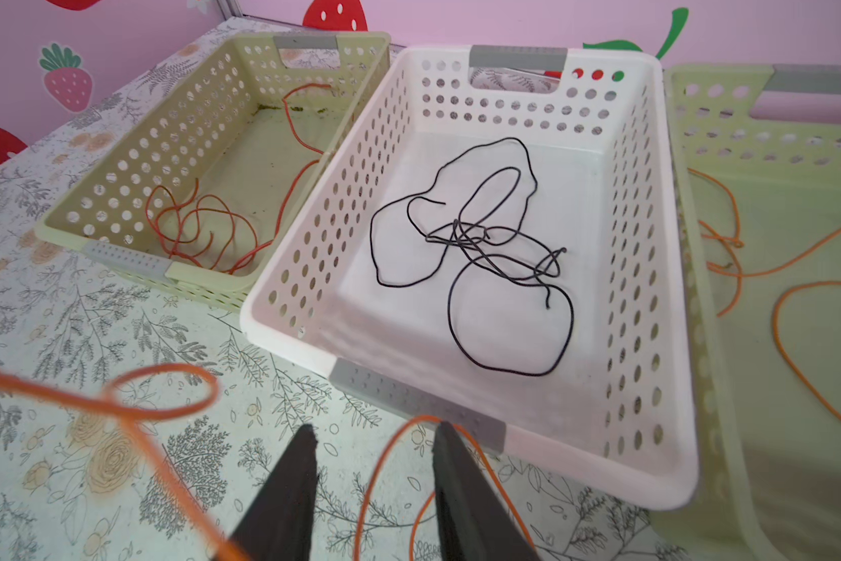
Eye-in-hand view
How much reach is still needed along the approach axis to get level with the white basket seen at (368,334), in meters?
About 0.141 m along the axis.

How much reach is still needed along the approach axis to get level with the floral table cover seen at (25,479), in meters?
About 0.087 m along the axis.

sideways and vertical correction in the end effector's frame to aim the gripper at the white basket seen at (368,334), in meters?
To line the gripper up with the white basket seen at (368,334) in its own frame, it should move 0.002 m to the left and 0.082 m down.

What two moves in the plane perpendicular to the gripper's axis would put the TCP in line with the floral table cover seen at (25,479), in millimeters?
Go 245 mm to the left and 157 mm down.

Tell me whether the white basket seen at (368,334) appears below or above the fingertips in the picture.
In the picture, the white basket seen at (368,334) is above the fingertips.

